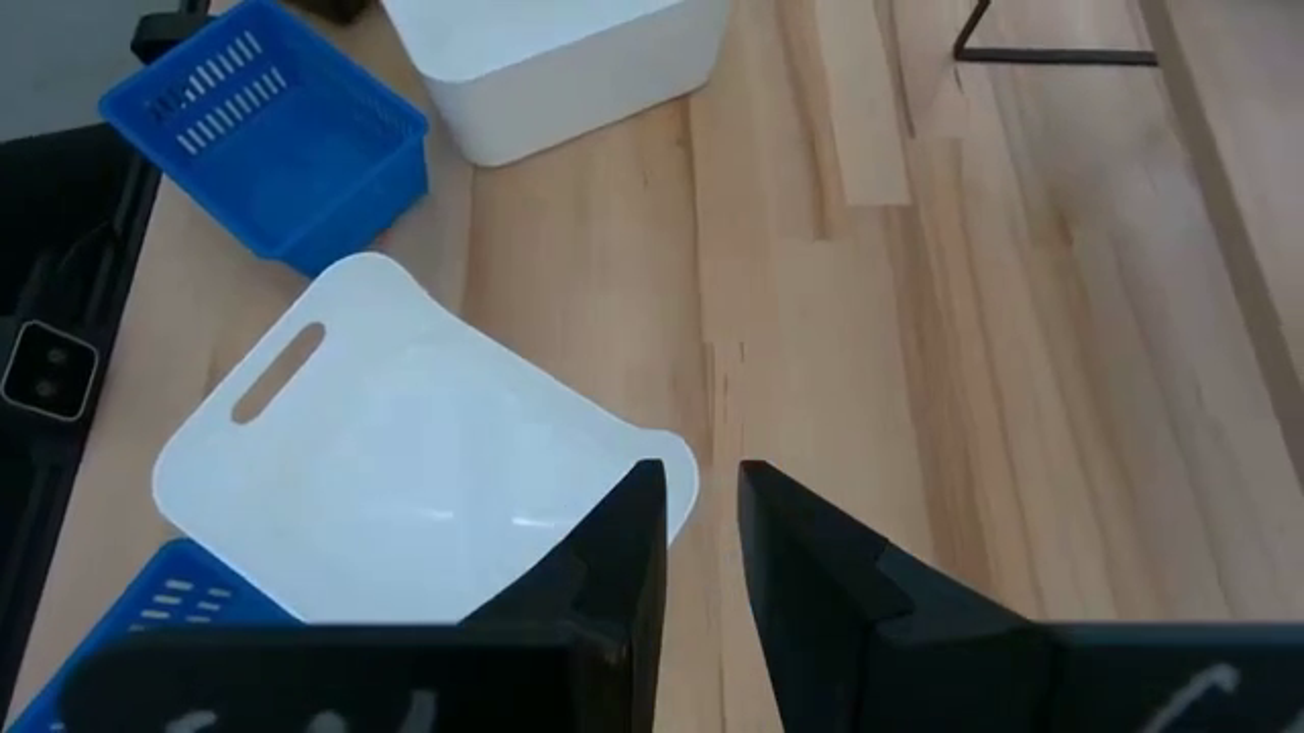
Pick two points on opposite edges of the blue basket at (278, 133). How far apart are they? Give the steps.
True span ~ 15.9 cm
Edges: (182, 44), (386, 227)
Span in the image = sqrt((386 - 182)**2 + (227 - 44)**2) = 274 px
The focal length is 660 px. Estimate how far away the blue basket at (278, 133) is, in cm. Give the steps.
Distance from the camera = focal length * true span / span in the image = 660 * 15.9 / 274 = 38.3 cm
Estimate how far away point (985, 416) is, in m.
0.36
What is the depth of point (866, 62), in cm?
45.5
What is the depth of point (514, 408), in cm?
35.8
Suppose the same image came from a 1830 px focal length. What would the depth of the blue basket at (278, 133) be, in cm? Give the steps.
Distance from the camera = focal length * true span / span in the image = 1830 * 15.9 / 274 = 106.2 cm
